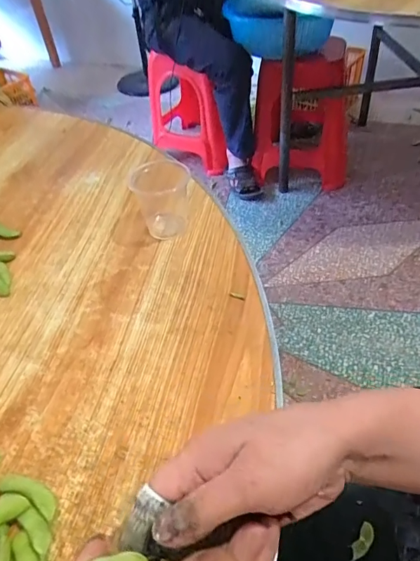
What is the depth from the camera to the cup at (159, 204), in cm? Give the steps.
Edges: (159, 159), (159, 240)
Actual size parallel to the image plane ≈ 9.2 cm
Size in pixels = 240 - 159 = 81 px
Focal length ≈ 440 px
Distance from the camera = focal length · actual size / size in pixels = 440 · 9.2 / 81 = 50.0 cm
